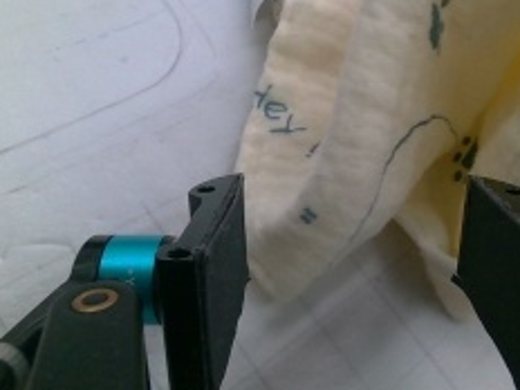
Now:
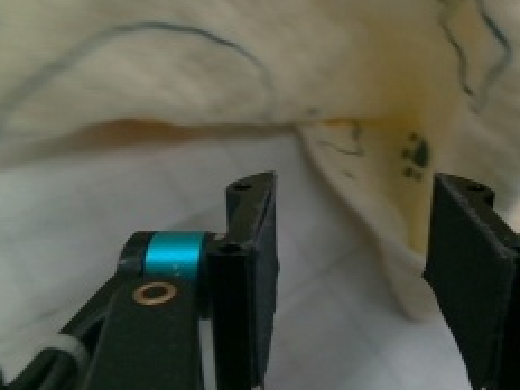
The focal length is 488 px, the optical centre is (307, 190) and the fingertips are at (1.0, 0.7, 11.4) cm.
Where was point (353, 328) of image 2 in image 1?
[404, 331]
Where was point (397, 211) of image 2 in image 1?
[437, 217]
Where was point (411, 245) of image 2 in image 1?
[449, 250]
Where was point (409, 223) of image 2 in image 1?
[449, 227]
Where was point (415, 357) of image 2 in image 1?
[462, 357]
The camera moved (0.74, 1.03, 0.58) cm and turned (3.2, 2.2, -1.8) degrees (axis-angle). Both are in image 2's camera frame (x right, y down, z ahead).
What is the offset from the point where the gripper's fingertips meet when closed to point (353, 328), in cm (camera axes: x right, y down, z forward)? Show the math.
Same point in image 1: (404, 331)
Lens distortion: small
With the camera's turn undone = (404, 331) rotated by (-3.2, -2.2, 1.8) degrees = (381, 363)
Shift in y = 363 - 328 = 35 px
Pixels from centre = 363 - 190 = 173 px
Depth = (focal length * move down - pixels from centre * move ahead) / shift = (488 * 1.03 - 173 * 0.58) / 35 = (502.64 - 100.34) / 35 = 402.3 / 35 = 11.5 cm
Right of the camera = (x - centre x) * depth / focal length = (353 - 307) * 11.5 / 488 = 1.1 cm
Down from the camera = (y - centre y) * depth / focal length = (328 - 190) * 11.5 / 488 = 3.3 cm
Offset = (right, down, depth) - fingertips = (1.1, 3.3, 11.5) - (1.0, 0.7, 11.4) = (0.1, 2.6, 0.1) cm
Between the fingers? no
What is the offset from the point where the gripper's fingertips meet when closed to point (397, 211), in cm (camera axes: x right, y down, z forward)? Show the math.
Same point in image 1: (437, 217)
Lens distortion: small
With the camera's turn undone = (437, 217) rotated by (-3.2, -2.2, 1.8) degrees = (416, 248)
Shift in y = 248 - 211 = 37 px
Pixels from centre = 248 - 190 = 58 px
Depth = (focal length * move down - pixels from centre * move ahead) / shift = (488 * 1.03 - 58 * 0.58) / 37 = (502.64 - 33.64) / 37 = 469 / 37 = 12.7 cm
Right of the camera = (x - centre x) * depth / focal length = (397 - 307) * 12.7 / 488 = 2.3 cm
Down from the camera = (y - centre y) * depth / focal length = (211 - 190) * 12.7 / 488 = 0.5 cm
Offset = (right, down, depth) - fingertips = (2.3, 0.5, 12.7) - (1.0, 0.7, 11.4) = (1.3, -0.2, 1.3) cm
Between the fingers? maybe
